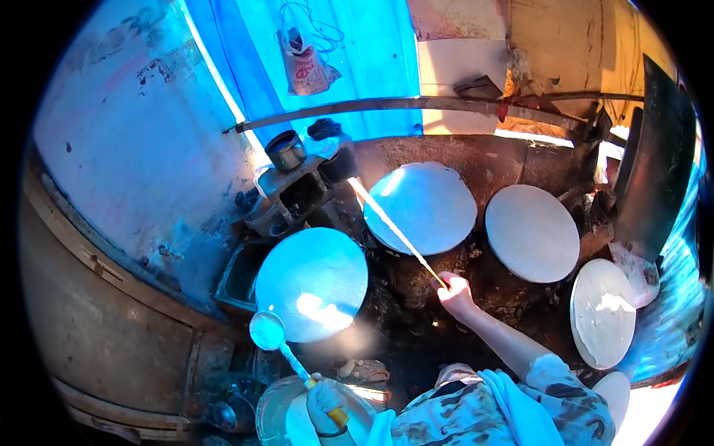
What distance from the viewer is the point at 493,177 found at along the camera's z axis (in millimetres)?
968

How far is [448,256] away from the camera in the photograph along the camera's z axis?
74.9 centimetres

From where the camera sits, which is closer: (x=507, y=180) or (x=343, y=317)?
(x=343, y=317)

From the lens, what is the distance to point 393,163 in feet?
3.561

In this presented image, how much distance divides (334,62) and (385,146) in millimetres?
454

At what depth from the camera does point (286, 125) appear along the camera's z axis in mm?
1011

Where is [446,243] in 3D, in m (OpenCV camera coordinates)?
(0.238, 0.039, 0.651)

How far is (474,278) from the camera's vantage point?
840 mm

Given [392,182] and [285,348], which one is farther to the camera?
[392,182]

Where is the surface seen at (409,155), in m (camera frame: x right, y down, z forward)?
(0.202, -0.349, 1.016)

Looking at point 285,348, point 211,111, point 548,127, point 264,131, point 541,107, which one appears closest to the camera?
point 285,348

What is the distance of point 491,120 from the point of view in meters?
0.731

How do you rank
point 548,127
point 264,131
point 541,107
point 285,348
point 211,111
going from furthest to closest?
point 264,131 > point 211,111 > point 548,127 > point 541,107 > point 285,348

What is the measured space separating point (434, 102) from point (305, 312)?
82.4 centimetres

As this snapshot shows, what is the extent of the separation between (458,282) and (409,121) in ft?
2.353

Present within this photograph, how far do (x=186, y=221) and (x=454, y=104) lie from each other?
4.001ft

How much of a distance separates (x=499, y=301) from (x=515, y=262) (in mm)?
306

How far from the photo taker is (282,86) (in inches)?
31.43

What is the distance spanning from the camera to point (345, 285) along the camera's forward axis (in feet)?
2.052

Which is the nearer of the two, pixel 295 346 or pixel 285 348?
pixel 285 348

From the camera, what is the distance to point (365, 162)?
1.108 m

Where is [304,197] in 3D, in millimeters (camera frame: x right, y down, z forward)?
(-241, -127, 856)

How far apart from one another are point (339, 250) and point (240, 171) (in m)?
0.850
